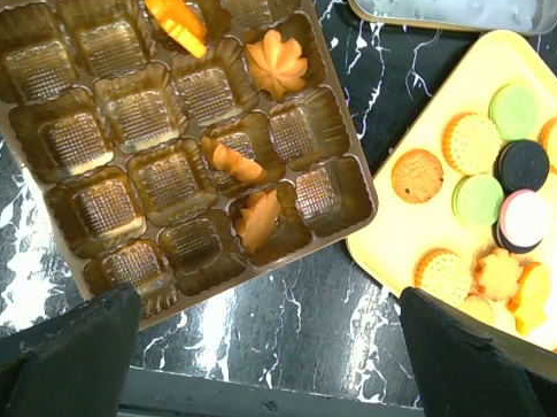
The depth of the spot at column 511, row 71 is 36.5 centimeters.
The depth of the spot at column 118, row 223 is 28.1 centimeters.
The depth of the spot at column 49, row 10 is 22.9 centimeters.
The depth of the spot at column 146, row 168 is 28.2 centimeters.
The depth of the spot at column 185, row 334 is 30.8 centimeters.
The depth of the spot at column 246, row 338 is 32.0 centimeters.
